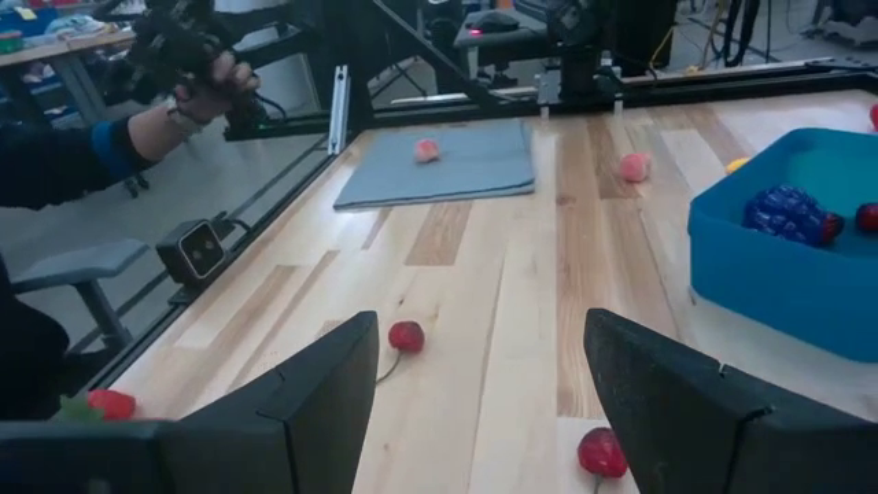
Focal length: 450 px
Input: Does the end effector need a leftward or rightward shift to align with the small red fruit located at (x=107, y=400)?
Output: left
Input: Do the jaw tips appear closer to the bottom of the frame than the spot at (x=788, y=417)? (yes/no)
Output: No.
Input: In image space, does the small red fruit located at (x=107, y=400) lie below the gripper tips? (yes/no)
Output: Yes.
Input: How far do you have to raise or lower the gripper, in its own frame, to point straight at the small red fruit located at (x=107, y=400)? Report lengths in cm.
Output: down 13.3
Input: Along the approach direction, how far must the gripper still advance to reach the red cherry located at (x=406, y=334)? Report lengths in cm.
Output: 16.4
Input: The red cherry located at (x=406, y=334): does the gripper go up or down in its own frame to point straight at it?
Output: down
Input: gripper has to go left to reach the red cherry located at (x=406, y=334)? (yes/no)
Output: Yes.
